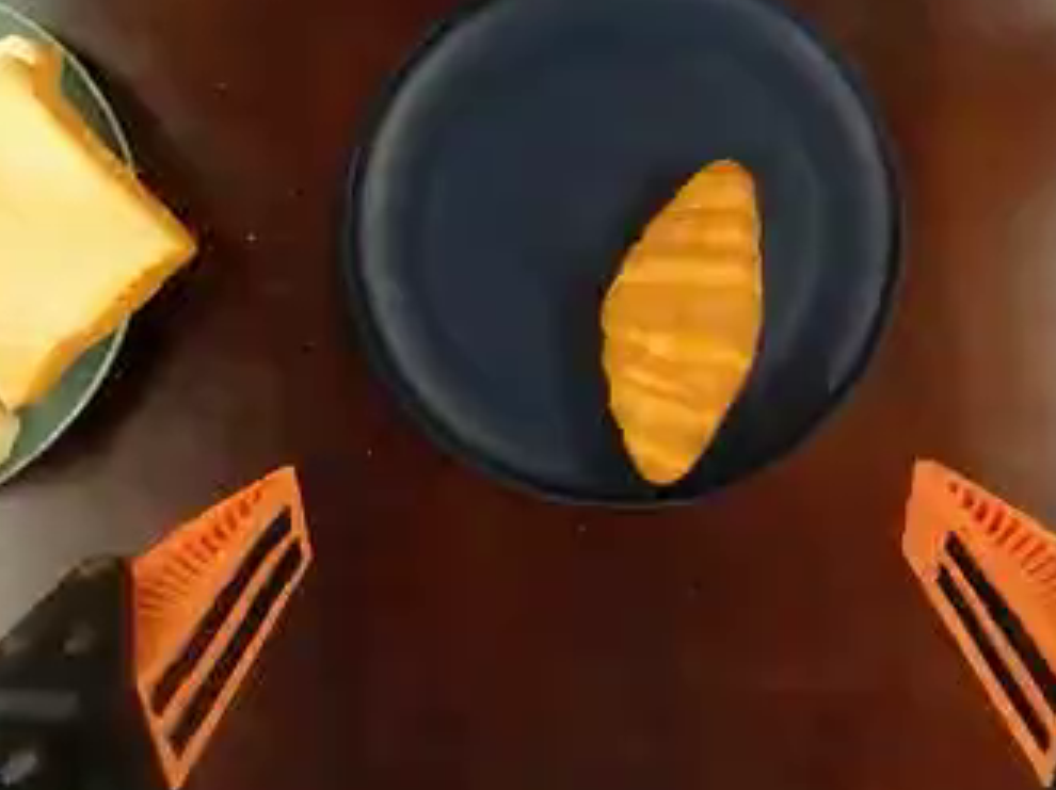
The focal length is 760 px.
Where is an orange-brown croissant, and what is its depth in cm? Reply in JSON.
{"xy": [686, 327], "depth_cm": 32.0}
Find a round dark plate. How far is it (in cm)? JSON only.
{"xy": [459, 209], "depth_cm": 36.6}
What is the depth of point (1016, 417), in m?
0.362
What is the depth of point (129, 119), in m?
0.378
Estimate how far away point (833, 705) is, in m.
0.358
